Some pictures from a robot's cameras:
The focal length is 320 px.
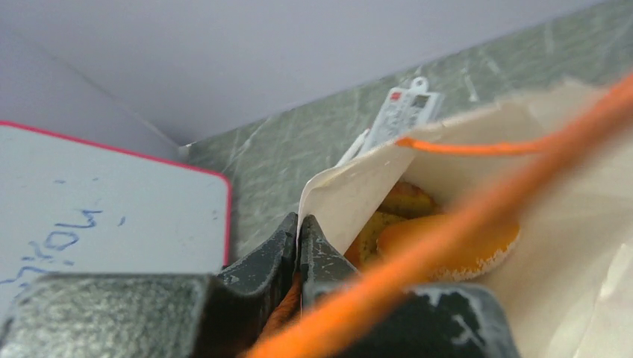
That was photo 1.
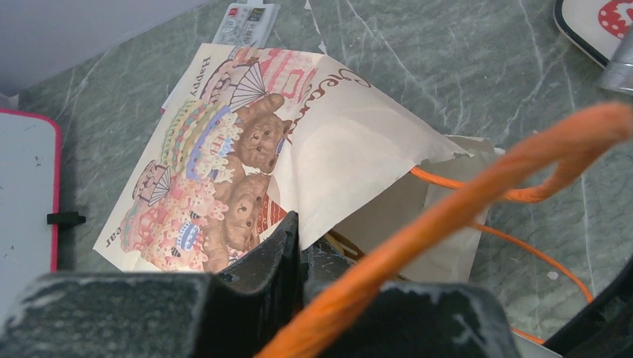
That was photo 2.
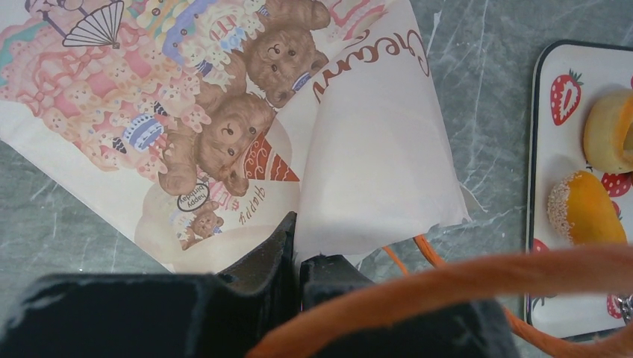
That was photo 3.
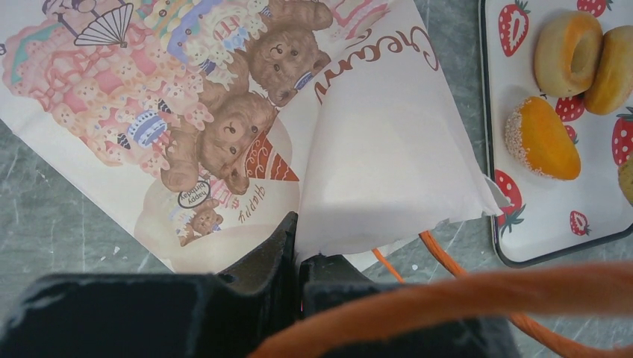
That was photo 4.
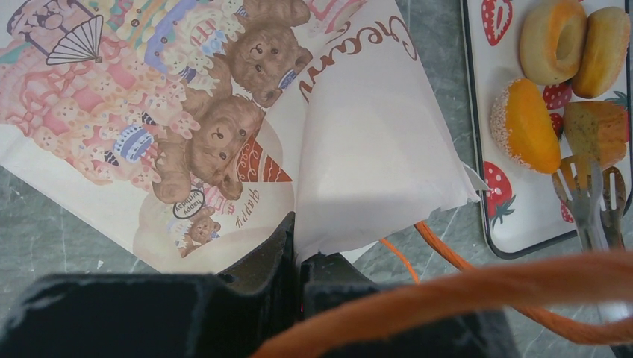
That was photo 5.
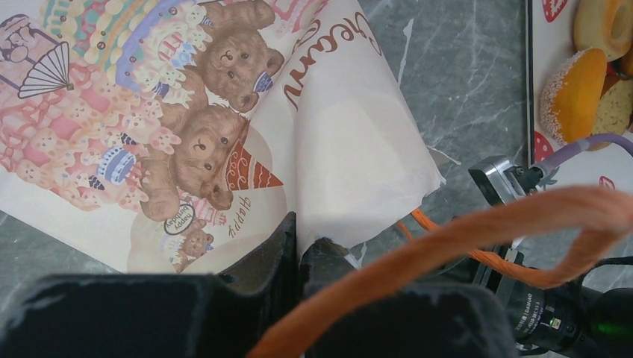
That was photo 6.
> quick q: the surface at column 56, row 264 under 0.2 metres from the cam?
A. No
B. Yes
A. No
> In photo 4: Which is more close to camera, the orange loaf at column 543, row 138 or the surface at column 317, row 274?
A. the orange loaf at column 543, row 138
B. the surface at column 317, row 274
B. the surface at column 317, row 274
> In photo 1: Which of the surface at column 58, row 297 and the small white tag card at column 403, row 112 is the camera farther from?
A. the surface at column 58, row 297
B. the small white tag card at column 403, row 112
B. the small white tag card at column 403, row 112
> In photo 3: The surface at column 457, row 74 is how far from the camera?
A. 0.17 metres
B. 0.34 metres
B. 0.34 metres
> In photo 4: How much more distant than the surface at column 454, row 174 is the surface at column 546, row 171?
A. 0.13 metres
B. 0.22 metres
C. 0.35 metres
B. 0.22 metres
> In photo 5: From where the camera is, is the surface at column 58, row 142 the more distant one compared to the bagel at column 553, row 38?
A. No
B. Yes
A. No
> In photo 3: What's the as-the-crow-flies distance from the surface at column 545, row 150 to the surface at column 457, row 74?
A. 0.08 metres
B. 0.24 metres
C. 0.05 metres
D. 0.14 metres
D. 0.14 metres
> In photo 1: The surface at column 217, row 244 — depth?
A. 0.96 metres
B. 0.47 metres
B. 0.47 metres
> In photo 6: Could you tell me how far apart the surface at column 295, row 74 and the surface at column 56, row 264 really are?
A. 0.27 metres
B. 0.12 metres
A. 0.27 metres
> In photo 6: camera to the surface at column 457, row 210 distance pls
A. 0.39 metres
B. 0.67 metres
A. 0.39 metres
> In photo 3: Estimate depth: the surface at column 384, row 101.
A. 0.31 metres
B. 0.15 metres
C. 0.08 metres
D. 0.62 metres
B. 0.15 metres
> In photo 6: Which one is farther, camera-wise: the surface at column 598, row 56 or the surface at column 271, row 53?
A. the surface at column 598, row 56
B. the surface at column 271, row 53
A. the surface at column 598, row 56
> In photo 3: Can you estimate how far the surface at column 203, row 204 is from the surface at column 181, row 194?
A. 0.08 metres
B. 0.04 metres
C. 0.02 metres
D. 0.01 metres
C. 0.02 metres
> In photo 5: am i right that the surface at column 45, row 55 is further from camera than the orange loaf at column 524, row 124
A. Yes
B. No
B. No
